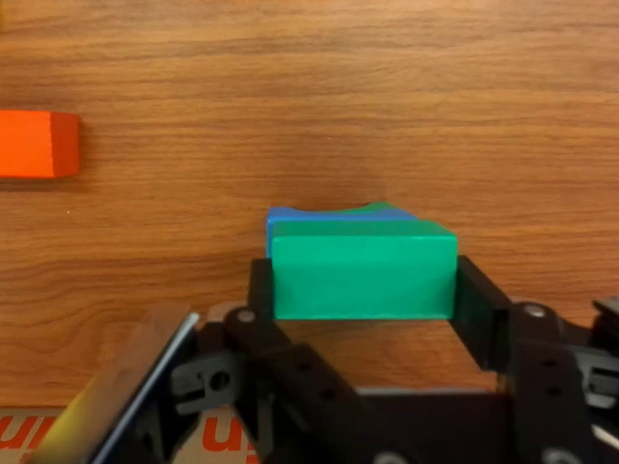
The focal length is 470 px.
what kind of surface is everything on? a brown wood-grain surface
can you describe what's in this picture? a black gripper is holding a green block over a wood-grain surface, with something blue just behind it and an orange-red block off to the left.
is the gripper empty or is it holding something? it's holding a green block between its fingers.
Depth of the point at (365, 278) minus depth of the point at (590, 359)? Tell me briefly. It's 1.7 inches deeper.
